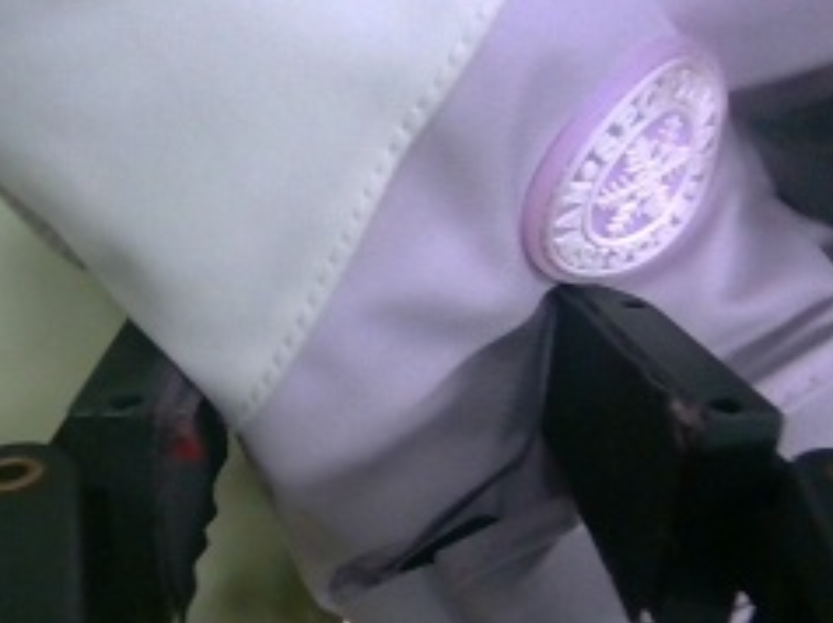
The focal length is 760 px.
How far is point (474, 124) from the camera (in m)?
0.08
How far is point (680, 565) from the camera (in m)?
0.06
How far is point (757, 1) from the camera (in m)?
0.09
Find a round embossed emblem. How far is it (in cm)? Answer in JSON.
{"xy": [628, 162], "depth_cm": 8.0}
